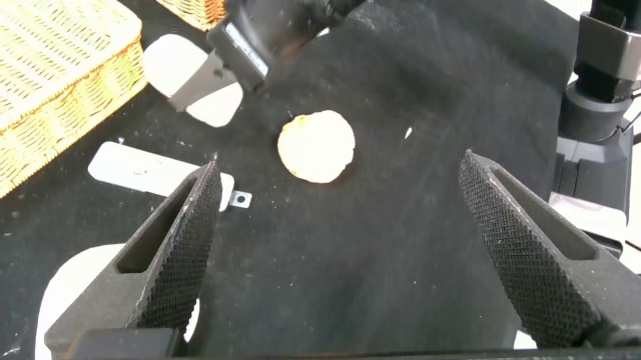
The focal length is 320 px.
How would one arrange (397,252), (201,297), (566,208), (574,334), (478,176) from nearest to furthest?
(574,334) < (478,176) < (201,297) < (397,252) < (566,208)

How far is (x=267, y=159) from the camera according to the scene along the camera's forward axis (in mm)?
347

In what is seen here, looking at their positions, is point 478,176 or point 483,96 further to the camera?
point 483,96

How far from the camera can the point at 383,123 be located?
1.328 feet

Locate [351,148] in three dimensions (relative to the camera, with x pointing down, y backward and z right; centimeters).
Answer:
(-3.2, -34.0, 3.9)

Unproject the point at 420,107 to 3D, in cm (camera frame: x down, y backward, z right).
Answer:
(-9.5, -42.9, 14.1)

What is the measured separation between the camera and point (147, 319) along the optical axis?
0.067 m

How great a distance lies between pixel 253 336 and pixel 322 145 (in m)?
0.186

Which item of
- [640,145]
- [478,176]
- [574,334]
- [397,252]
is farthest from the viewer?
[640,145]

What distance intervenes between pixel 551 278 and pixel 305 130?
0.887 ft

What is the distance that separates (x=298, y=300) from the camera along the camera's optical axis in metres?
0.293

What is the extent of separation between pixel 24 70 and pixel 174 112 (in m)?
0.144

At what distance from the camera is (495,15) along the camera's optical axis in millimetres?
555

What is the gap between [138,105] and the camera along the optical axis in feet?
1.107

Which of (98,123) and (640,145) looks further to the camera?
(640,145)

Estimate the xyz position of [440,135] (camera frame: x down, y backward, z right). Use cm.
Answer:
(-5.6, -41.6, 16.2)

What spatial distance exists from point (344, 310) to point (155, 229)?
9.80 inches

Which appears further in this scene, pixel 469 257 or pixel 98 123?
pixel 469 257

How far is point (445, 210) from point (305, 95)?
213mm

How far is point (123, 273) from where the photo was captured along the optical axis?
7.4 cm

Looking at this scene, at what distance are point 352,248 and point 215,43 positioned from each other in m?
0.221

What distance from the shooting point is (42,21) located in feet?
1.121

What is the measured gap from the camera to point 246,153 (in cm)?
34.4
